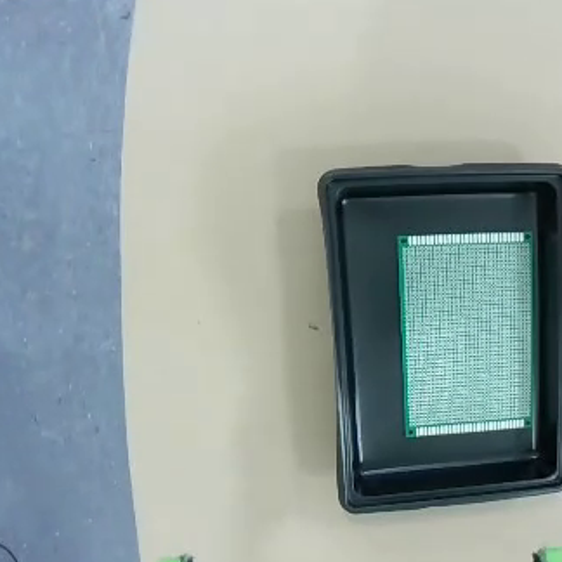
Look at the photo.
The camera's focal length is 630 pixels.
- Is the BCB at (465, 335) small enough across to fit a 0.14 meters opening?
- yes
